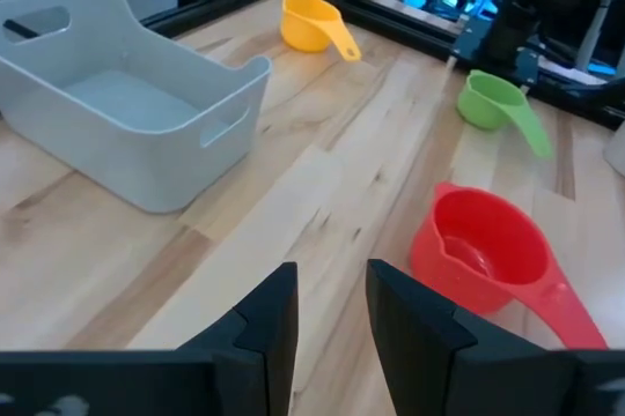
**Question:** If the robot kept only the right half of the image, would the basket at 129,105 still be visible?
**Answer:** No

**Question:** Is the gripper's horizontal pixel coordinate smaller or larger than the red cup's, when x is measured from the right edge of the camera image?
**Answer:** Larger

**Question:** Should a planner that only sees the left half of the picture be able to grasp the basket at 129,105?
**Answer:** Yes

